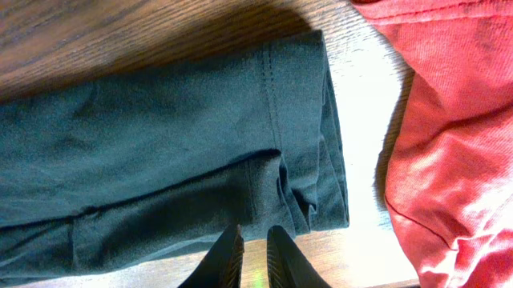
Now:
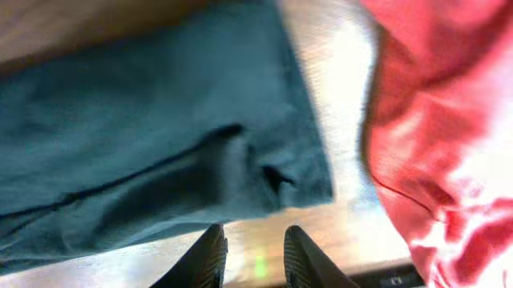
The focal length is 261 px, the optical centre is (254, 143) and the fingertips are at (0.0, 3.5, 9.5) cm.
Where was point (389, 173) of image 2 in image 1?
[405, 202]
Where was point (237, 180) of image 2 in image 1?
[271, 200]
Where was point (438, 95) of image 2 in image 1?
[461, 136]
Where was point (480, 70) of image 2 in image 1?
[507, 120]
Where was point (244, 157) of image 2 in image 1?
[277, 178]
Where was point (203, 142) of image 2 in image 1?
[237, 163]
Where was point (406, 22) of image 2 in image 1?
[439, 71]
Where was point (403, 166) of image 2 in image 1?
[420, 196]
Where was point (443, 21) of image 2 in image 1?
[476, 74]
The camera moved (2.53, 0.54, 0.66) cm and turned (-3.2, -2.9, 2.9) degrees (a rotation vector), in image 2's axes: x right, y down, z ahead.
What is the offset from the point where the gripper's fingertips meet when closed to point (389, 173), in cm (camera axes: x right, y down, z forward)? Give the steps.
In image 1: (405, 202)
Lens distortion: small
With the camera's turn undone = (405, 202) rotated by (3.2, 2.9, -2.9) degrees = (424, 180)
Parallax in x = 424 - 389 = 35 px
Pixels from centre = 424 - 254 = 170 px
Depth = (focal length * move right - pixels from centre * move ahead) / parallax = (261 * 2.53 - 170 * 0.66) / 35 = (660.33 - 112.2) / 35 = 548.13 / 35 = 15.7 cm
Right of the camera = (x - centre x) * depth / focal length = (389 - 254) * 15.7 / 261 = 8.1 cm
Down from the camera = (y - centre y) * depth / focal length = (173 - 143) * 15.7 / 261 = 1.8 cm
Offset = (right, down, depth) - fingertips = (8.1, 1.8, 15.7) - (0.0, 3.5, 9.5) = (8.1, -1.7, 6.2) cm
Is that point where the fingertips would close? no
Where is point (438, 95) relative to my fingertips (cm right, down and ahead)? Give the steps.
In image 1: (461, 136)
Lens distortion: small
With the camera's turn undone = (461, 136) rotated by (3.2, 2.9, -2.9) degrees = (483, 109)
Parallax in x = 483 - 438 = 45 px
Pixels from centre = 483 - 254 = 229 px
Depth = (focal length * move right - pixels from centre * move ahead) / parallax = (261 * 2.53 - 229 * 0.66) / 45 = (660.33 - 151.14) / 45 = 509.19 / 45 = 11.3 cm
Right of the camera = (x - centre x) * depth / focal length = (438 - 254) * 11.3 / 261 = 8.0 cm
Down from the camera = (y - centre y) * depth / focal length = (95 - 143) * 11.3 / 261 = -2.1 cm
Offset = (right, down, depth) - fingertips = (8.0, -2.1, 11.3) - (0.0, 3.5, 9.5) = (8.0, -5.6, 1.8) cm
Is that point where the fingertips would close? no
